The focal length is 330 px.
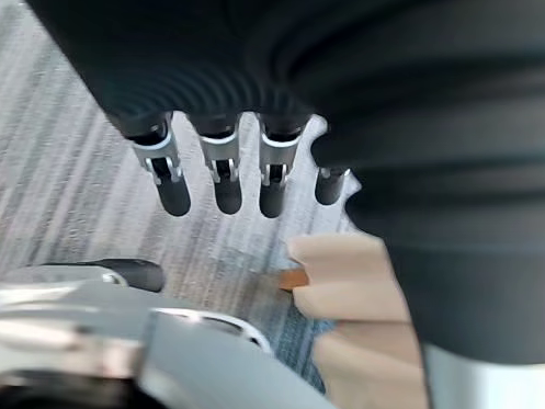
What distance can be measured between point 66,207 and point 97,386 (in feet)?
1.545

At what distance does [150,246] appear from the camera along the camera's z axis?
53.4 cm

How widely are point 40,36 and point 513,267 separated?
703 millimetres

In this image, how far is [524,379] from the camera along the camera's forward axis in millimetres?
62

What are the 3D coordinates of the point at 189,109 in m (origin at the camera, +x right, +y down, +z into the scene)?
(-0.022, -0.025, 0.090)

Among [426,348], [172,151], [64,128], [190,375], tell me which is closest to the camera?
[426,348]

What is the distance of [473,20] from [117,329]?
0.146 m

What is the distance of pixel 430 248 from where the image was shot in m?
0.062

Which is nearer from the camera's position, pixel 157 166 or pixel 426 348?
pixel 426 348

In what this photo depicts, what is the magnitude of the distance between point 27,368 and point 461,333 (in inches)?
5.55

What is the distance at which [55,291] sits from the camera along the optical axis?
10.27 inches

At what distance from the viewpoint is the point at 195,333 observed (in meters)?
0.129

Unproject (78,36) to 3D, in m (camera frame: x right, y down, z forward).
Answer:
(-0.039, -0.034, 0.069)

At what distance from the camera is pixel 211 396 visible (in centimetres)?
10.2

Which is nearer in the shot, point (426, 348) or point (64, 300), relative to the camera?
point (426, 348)

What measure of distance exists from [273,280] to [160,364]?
493 mm

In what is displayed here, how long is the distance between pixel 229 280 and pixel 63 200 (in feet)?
0.968

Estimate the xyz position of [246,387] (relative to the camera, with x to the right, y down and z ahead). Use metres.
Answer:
(-0.009, 0.062, 0.106)

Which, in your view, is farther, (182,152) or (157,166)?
(182,152)

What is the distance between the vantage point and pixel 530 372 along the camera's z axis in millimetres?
61

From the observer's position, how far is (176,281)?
535mm

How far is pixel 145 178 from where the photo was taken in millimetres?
557

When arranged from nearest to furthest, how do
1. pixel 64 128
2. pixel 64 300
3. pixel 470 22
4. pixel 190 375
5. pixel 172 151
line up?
1. pixel 470 22
2. pixel 190 375
3. pixel 172 151
4. pixel 64 300
5. pixel 64 128
